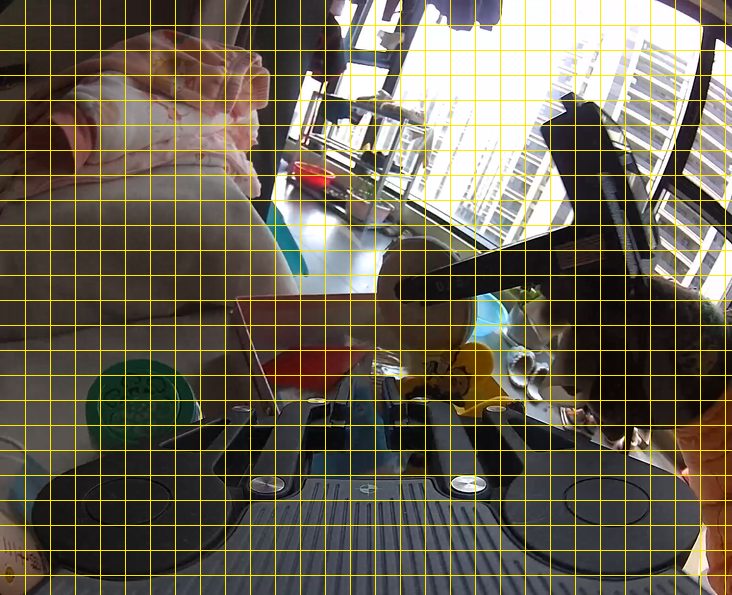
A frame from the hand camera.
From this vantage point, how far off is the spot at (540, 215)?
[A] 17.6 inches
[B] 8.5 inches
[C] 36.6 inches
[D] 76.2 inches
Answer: [D] 76.2 inches
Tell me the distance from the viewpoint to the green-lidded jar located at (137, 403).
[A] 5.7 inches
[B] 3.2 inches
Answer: [A] 5.7 inches
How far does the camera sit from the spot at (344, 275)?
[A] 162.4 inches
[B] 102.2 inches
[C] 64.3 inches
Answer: [C] 64.3 inches
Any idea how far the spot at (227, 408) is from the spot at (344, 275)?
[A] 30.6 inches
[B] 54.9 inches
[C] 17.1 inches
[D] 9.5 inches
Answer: [B] 54.9 inches
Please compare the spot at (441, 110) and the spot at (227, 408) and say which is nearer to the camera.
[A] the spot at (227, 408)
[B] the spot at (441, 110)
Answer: [A] the spot at (227, 408)
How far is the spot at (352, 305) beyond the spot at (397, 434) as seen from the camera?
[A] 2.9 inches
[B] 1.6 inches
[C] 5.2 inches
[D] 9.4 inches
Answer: [D] 9.4 inches
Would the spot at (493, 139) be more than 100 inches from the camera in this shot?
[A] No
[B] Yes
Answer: [A] No
